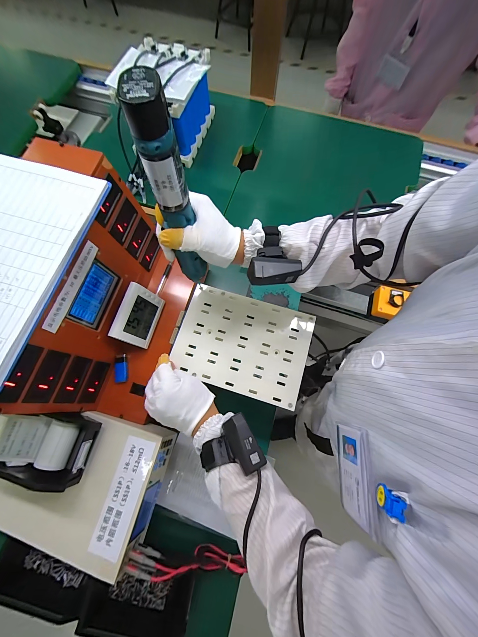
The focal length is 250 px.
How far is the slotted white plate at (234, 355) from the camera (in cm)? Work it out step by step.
Opposite edges: (179, 328), (305, 364)
Physical span across the line of sight ≈ 23.9 cm
Span in pixels = √((305 - 179)² + (364 - 328)²) = 131 px
Distance from the camera = focal length × physical span / span in pixels = 250 × 23.9 / 131 = 45.6 cm
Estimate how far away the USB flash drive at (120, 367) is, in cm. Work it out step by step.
Opposite edges: (123, 354), (123, 383)
Physical span across the line of sight ≈ 5.9 cm
Span in pixels = 383 - 354 = 29 px
Distance from the camera = focal length × physical span / span in pixels = 250 × 5.9 / 29 = 50.9 cm
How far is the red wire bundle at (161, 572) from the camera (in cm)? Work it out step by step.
Opposite edges: (123, 565), (243, 562)
Physical span across the line of sight ≈ 21.3 cm
Span in pixels = √((243 - 123)² + (565 - 562)²) = 120 px
Distance from the camera = focal length × physical span / span in pixels = 250 × 21.3 / 120 = 44.4 cm
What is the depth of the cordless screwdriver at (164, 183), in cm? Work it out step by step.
Opposite edges: (132, 66), (202, 281)
Physical span across the line of sight ≈ 26.4 cm
Span in pixels = √((202 - 132)² + (281 - 66)²) = 226 px
Distance from the camera = focal length × physical span / span in pixels = 250 × 26.4 / 226 = 29.2 cm
